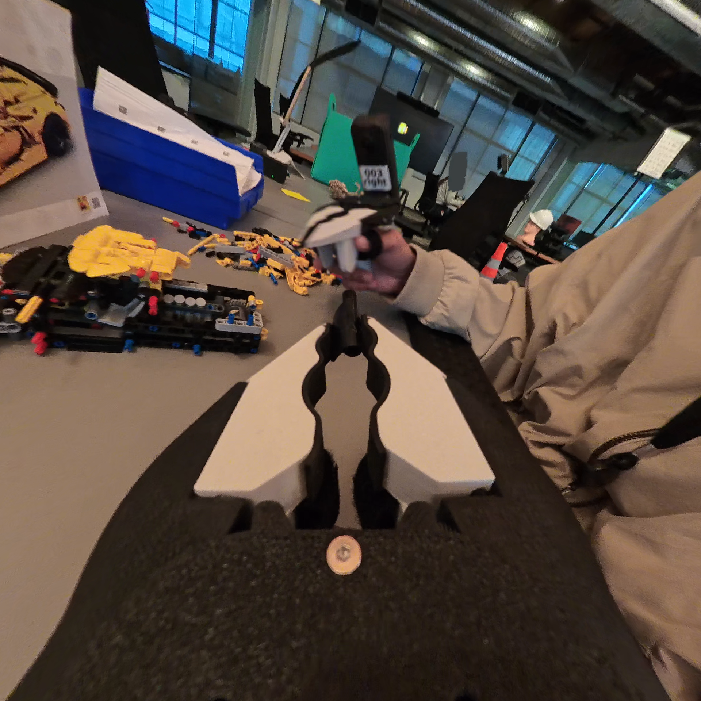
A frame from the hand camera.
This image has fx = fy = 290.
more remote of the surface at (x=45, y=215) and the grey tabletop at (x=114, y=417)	The surface at (x=45, y=215).
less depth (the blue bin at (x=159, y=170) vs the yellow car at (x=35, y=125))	The yellow car.
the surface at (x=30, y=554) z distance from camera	131 millimeters.
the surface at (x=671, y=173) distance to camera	4564 millimeters.
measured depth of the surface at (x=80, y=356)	216 millimeters.
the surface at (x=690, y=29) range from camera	2418 millimeters.
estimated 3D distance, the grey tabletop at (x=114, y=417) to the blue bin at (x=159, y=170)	418 millimeters.
